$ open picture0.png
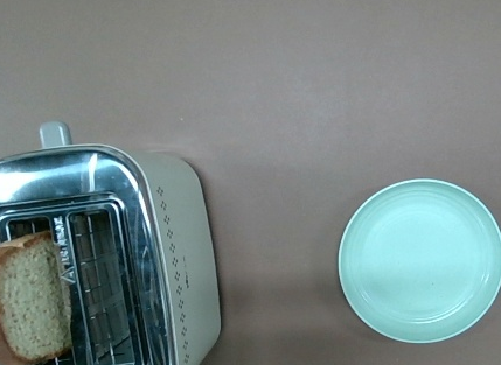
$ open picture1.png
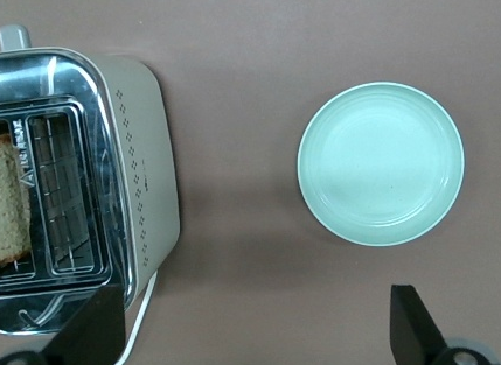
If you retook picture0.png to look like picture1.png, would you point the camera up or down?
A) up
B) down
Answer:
B
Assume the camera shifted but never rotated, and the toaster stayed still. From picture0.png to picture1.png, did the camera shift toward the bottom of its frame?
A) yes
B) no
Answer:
A
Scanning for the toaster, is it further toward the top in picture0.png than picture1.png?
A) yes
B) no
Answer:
B
